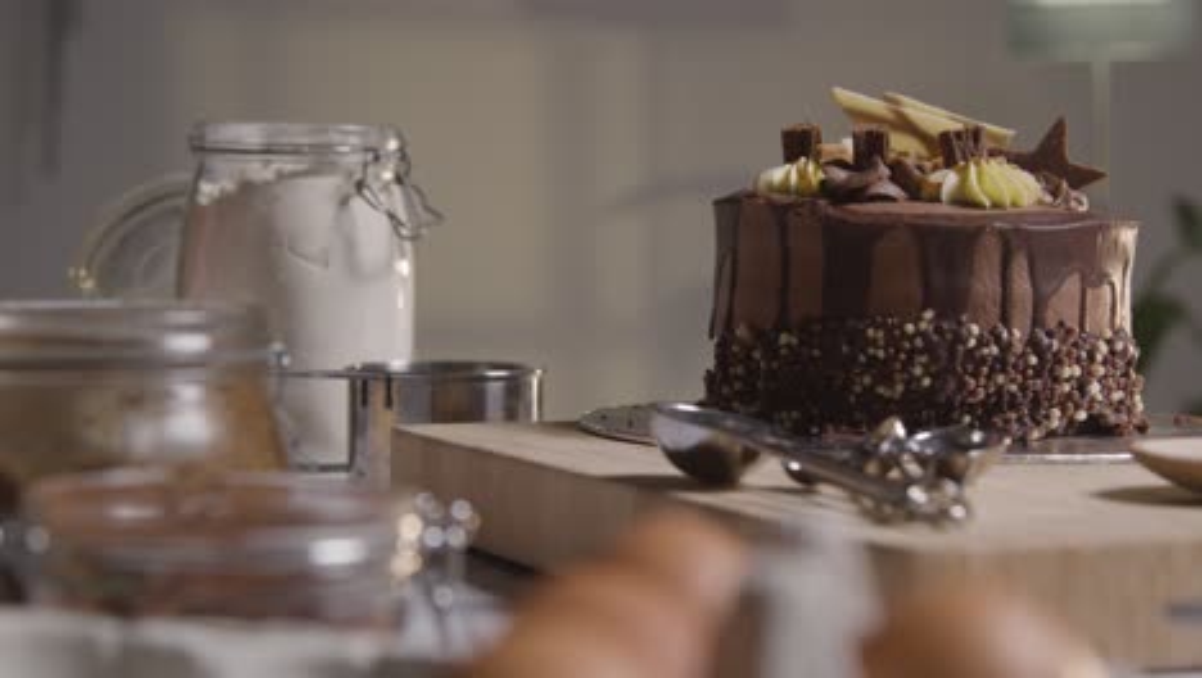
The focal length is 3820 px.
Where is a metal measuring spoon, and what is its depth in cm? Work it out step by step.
Position in the image: (833, 463)
Edge pixels: (653, 432), (982, 471)
Size in the image = sqrt((982 - 653)^2 + (471 - 432)^2) = 331 px
Actual size: about 12.8 cm
Depth = focal length * actual size / size in the image = 3820 * 12.8 / 331 = 147.7 cm
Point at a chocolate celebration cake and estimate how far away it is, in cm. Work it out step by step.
Position in the image: (923, 286)
Edge pixels: (717, 265), (1128, 306)
Size in the image = sqrt((1128 - 717)^2 + (306 - 265)^2) = 413 px
Actual size: about 18.5 cm
Depth = focal length * actual size / size in the image = 3820 * 18.5 / 413 = 171.1 cm
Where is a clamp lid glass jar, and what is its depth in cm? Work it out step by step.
Position in the image: (309, 250)
Edge pixels: (276, 124), (345, 458)
Size in the image = sqrt((345 - 276)^2 + (458 - 124)^2) = 341 px
Actual size: about 16.4 cm
Depth = focal length * actual size / size in the image = 3820 * 16.4 / 341 = 183.7 cm
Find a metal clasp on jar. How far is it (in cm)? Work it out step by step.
Position in the image: (404, 196)
Edge pixels: (376, 152), (419, 237)
Size in the image = sqrt((419 - 376)^2 + (237 - 152)^2) = 95 px
Actual size: about 4.7 cm
Depth = focal length * actual size / size in the image = 3820 * 4.7 / 95 = 189.0 cm
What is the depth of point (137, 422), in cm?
129.8
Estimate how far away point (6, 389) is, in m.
1.320
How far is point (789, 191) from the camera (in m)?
1.766
